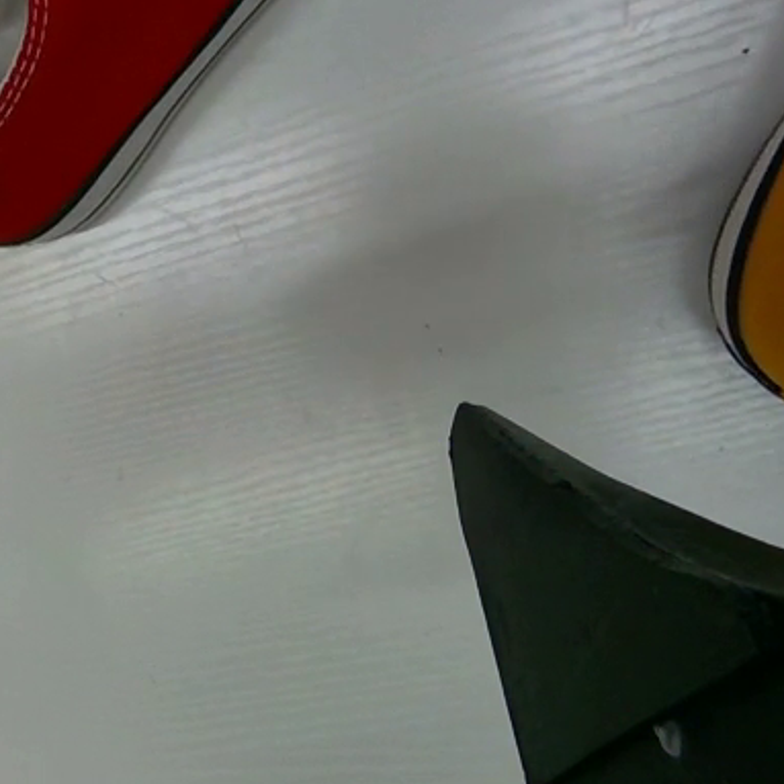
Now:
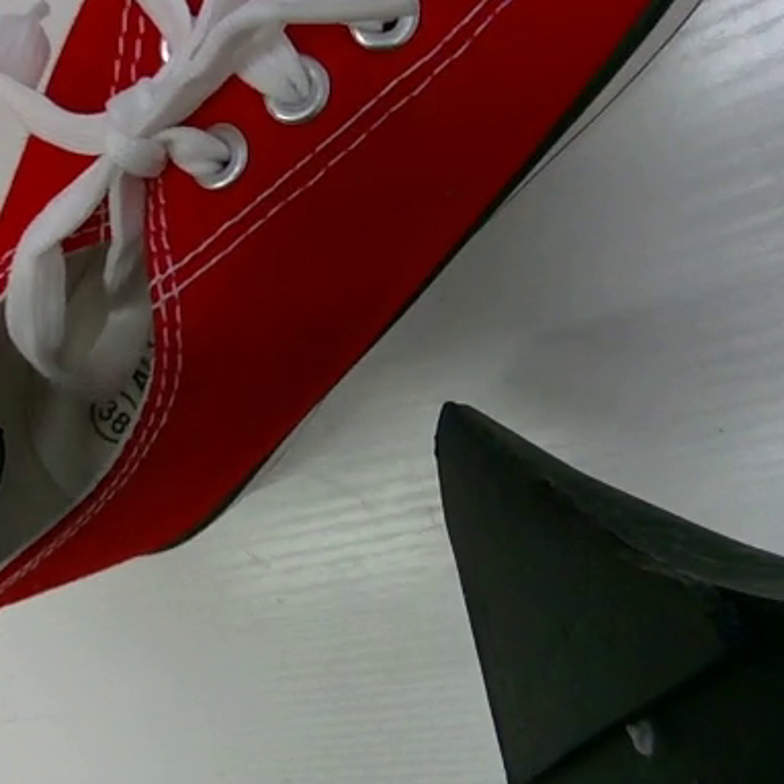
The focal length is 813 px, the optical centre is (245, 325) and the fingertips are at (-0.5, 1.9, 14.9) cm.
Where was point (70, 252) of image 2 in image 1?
out of view
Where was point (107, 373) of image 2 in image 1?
out of view
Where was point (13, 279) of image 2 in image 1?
out of view
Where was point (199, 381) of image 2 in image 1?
[60, 51]
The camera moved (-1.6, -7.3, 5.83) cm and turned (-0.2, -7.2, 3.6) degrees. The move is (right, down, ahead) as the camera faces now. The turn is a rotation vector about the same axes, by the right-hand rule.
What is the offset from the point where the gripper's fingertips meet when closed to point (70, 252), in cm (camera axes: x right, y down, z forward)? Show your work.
Same point in image 1: out of view, so can't triangulate
Depth: about 13.2 cm
Right of the camera = (x - centre x) * depth / focal length = (70 - 245) * 13.2 / 813 = -2.8 cm
Down from the camera = (y - centre y) * depth / focal length = (252 - 325) * 13.2 / 813 = -1.2 cm
From the fingertips = (right, down, depth) - fingertips = (-2.8, -1.2, 13.2) - (-0.5, 1.9, 14.9) = (-2.3, -3.1, -1.7) cm
Is that point where the fingertips would close? no
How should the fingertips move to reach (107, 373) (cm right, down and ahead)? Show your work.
Same point in image 1: out of view, so can't triangulate
Depth: about 14.9 cm
Right of the camera = (x - centre x) * depth / focal length = (107 - 245) * 14.9 / 813 = -2.5 cm
Down from the camera = (y - centre y) * depth / focal length = (373 - 325) * 14.9 / 813 = 0.9 cm
From the fingertips = (right, down, depth) - fingertips = (-2.5, 0.9, 14.9) - (-0.5, 1.9, 14.9) = (-2.0, -1.0, 0.0) cm
Is that point where the fingertips would close? maybe
